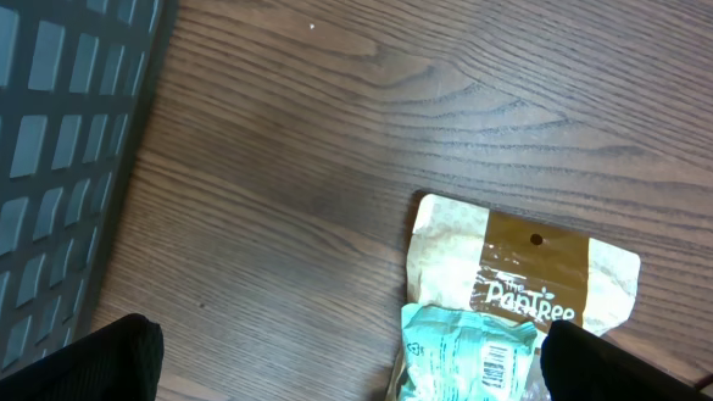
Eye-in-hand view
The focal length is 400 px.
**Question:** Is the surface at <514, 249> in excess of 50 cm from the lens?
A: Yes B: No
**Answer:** B: No

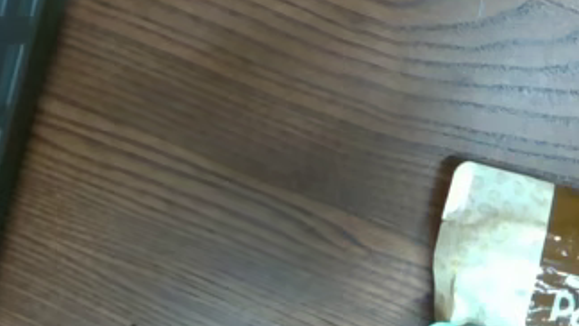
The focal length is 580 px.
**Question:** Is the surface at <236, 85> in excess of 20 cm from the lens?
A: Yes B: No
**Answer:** A: Yes

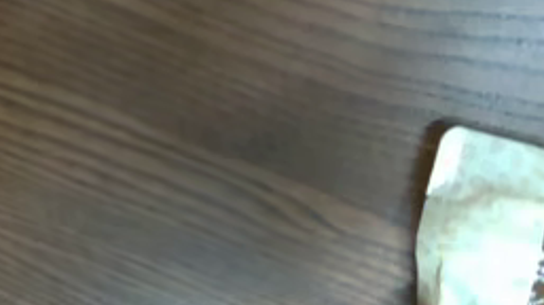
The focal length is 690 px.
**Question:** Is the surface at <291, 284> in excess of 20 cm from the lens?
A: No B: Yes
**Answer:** B: Yes

